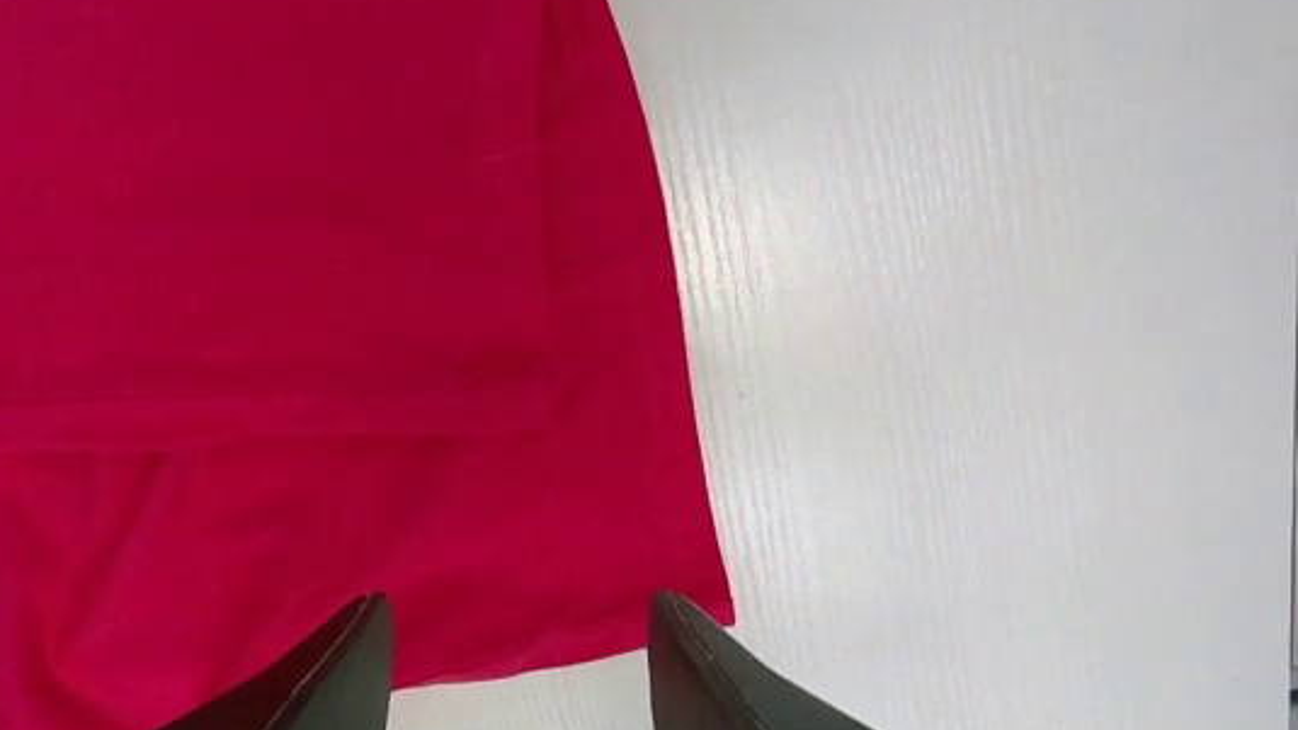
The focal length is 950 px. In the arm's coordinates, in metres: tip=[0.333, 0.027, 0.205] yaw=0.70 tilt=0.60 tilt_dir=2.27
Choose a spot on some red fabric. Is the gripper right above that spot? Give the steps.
Red fabric: pixel (212, 258)
Spot straight below the gripper: (519, 399)
Offset right in the picture ≈ -0.102 m
Offset up in the picture ≈ 0.048 m
Picture right, in the arm's axes = (cos(yaw), sin(yaw)) = (cos(0.70), sin(0.70)) = (0.765, 0.644)
Picture up, in the arm's axes = (-sin(yaw), cos(yaw)) = (-0.644, 0.765)
Move = offset right × picture right + offset up × picture up = -0.102 × (0.765, 0.644) + 0.048 × (-0.644, 0.765) = (-0.109, -0.029) m
New position = tip + move = (0.333, 0.027) + (-0.109, -0.029) = (0.224, -0.002) m
Length of the move = √((-0.109)² + (-0.029)²) = 0.113 m
Lined up (within 0.02 m)? 0.113 ≥ 0.02, so no
